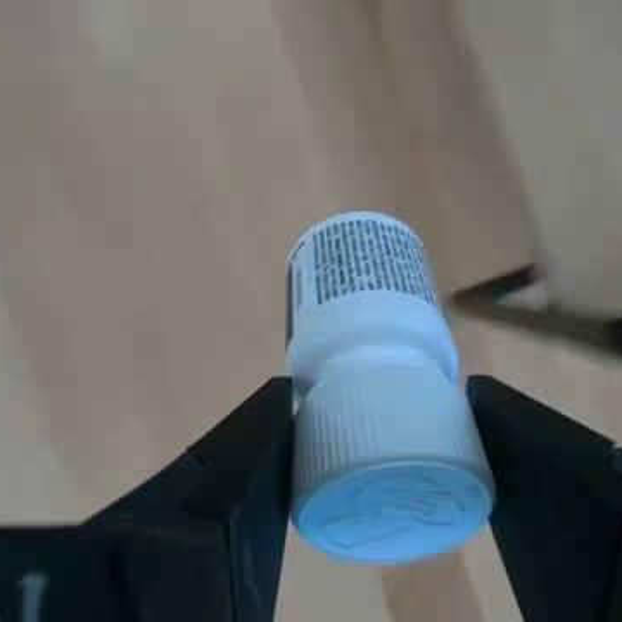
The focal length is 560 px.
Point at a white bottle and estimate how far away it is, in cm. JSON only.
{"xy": [393, 491], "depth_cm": 7.8}
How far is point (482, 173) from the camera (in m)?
0.285
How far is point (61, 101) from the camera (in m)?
0.293
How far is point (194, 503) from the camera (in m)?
0.061
